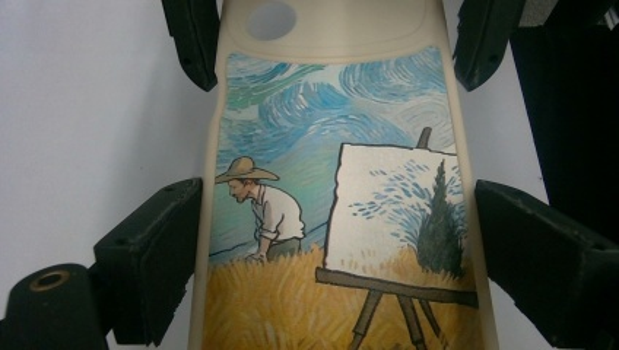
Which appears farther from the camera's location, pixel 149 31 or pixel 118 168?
pixel 149 31

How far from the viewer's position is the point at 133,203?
19.6 cm

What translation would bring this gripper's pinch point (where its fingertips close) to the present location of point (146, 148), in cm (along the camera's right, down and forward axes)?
(-11.7, -2.5, 9.4)

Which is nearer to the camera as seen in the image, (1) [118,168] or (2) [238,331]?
(2) [238,331]

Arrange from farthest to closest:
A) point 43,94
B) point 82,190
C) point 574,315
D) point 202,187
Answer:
point 43,94 > point 82,190 > point 202,187 > point 574,315

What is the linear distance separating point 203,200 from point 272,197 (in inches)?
0.70

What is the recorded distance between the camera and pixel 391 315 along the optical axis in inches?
2.79

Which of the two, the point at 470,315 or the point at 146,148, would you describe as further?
the point at 146,148

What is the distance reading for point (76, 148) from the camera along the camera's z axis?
207 mm

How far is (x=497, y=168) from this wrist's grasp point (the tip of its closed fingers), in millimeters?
147

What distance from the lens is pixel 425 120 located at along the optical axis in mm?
87

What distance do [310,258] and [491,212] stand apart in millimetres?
46

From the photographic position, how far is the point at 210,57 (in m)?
0.113

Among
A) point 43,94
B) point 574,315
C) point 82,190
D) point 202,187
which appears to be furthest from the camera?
point 43,94

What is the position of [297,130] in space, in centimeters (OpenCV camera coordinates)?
(-0.3, -1.2, 8.4)

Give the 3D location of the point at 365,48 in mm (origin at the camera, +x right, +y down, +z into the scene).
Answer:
(17, -38, 94)

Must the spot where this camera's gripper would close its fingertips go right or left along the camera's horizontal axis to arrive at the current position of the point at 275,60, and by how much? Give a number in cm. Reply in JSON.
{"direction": "left", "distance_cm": 2.0}

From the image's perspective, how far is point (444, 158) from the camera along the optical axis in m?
0.084

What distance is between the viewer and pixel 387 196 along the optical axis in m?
0.080

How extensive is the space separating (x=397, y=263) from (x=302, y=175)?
31mm

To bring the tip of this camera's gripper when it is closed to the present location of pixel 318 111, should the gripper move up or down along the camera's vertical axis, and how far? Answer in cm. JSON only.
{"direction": "up", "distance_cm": 2.5}

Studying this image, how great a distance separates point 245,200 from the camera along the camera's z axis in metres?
0.079

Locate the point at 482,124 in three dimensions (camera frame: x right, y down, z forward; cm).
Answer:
(11.8, -3.5, 21.6)

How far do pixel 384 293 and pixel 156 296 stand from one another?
1.93 inches

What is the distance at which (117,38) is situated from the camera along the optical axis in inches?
9.26

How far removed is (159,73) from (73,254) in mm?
130
